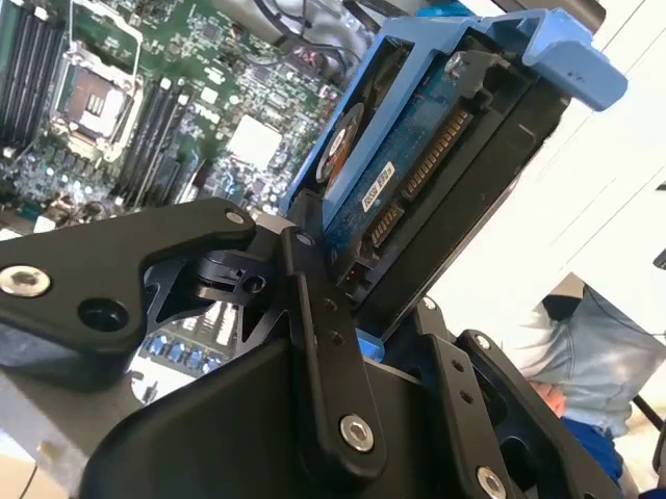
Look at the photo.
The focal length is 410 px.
Along the optical axis, the surface at <502, 234> is offset behind the surface at <83, 454> by 482 mm.
The direct distance between the surface at <421, 175> and the surface at <83, 454> works out to 89 mm.
Along the camera's viewing axis, the surface at <122, 334> is 66 mm out.
From the surface at <502, 234> to the surface at <194, 116> it is 402 mm.
Out of the surface at <386, 242> and the surface at <194, 116>, closest to the camera is the surface at <386, 242>.
Of the surface at <421, 175> and the surface at <322, 72>, the shallower in depth is the surface at <421, 175>.
The segment joining the surface at <122, 334> and the surface at <322, 72> has a length of 404 mm.
